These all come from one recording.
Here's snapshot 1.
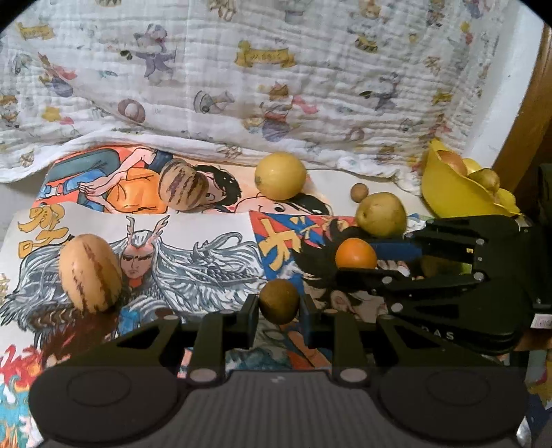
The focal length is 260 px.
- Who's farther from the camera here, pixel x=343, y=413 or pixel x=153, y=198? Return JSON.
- {"estimate": "pixel x=153, y=198"}
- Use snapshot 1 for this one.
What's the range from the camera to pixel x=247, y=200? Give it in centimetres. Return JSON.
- {"estimate_cm": 28.9}
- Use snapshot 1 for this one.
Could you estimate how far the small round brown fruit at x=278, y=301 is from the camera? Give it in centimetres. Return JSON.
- {"estimate_cm": 14.6}
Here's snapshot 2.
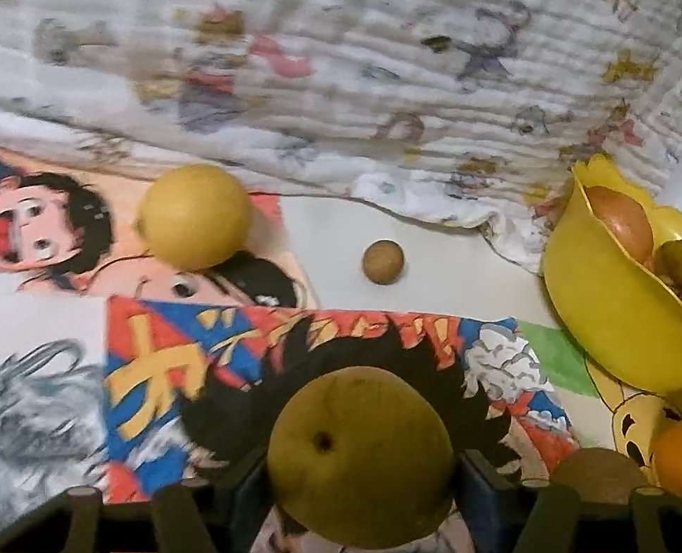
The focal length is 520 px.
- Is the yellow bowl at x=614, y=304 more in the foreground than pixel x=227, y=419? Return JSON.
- {"estimate": false}
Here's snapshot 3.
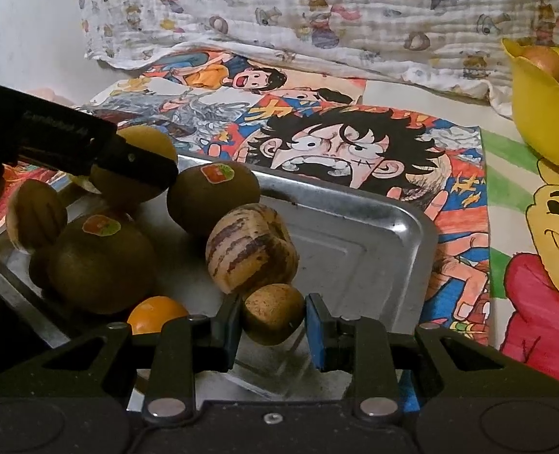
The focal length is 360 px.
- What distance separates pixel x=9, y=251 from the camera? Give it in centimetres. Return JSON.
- {"estimate_cm": 23.3}
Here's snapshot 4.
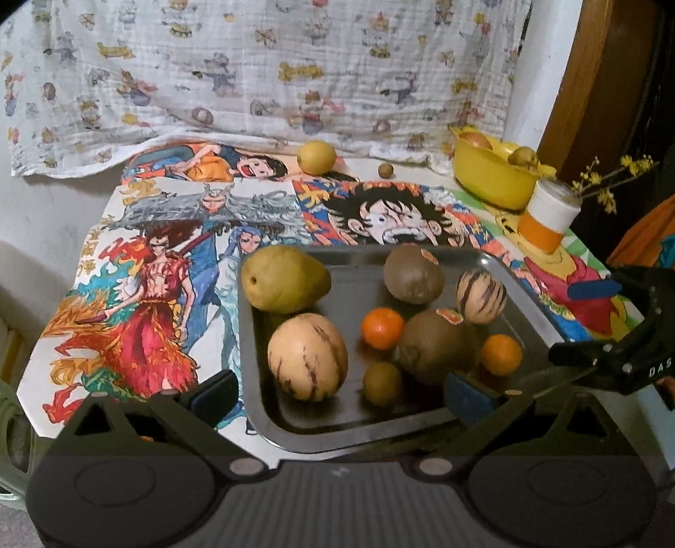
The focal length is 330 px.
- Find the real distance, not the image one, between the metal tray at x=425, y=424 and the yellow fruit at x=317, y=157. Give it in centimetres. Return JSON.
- {"estimate_cm": 40.2}
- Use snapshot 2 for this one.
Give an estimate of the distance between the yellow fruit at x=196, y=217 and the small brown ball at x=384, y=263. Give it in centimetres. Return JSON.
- {"estimate_cm": 12.4}
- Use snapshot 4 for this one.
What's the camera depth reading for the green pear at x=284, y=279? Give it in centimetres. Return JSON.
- {"estimate_cm": 23.6}
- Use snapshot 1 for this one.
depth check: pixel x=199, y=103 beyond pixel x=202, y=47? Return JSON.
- {"estimate": true}
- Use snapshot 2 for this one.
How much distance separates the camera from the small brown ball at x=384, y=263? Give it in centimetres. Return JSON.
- {"estimate_cm": 32.4}
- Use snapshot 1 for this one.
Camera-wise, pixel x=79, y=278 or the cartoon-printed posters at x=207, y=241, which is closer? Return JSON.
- {"estimate": "pixel x=79, y=278"}
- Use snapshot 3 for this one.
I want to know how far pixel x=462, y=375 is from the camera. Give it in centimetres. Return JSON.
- {"estimate_cm": 6.3}
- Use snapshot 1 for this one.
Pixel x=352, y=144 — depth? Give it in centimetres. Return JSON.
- {"estimate_cm": 36.8}
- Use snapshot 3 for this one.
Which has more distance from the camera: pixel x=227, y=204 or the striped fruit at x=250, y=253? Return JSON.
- {"estimate": "pixel x=227, y=204"}
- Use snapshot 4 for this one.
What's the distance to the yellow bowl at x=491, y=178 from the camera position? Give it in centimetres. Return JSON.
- {"estimate_cm": 48.4}
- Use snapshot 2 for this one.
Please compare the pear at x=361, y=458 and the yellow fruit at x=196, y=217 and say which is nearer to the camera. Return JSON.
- {"estimate": "pear"}
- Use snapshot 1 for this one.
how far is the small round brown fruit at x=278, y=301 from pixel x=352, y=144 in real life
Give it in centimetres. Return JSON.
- {"estimate_cm": 31.0}
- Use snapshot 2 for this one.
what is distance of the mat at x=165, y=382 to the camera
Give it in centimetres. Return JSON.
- {"estimate_cm": 22.4}
